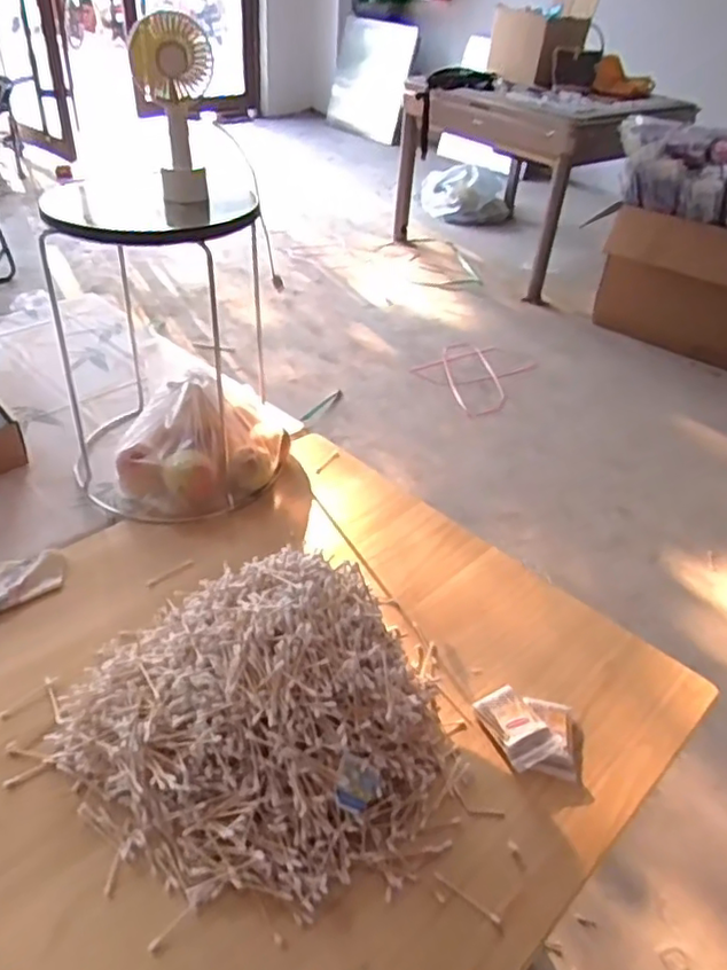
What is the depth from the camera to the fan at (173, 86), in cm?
94.4
